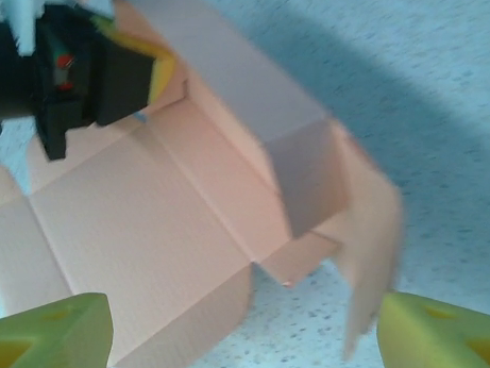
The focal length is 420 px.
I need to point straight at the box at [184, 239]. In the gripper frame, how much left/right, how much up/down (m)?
0.035 m to the left, then 0.088 m down

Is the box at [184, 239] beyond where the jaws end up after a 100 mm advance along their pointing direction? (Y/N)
Y

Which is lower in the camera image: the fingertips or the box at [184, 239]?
the fingertips

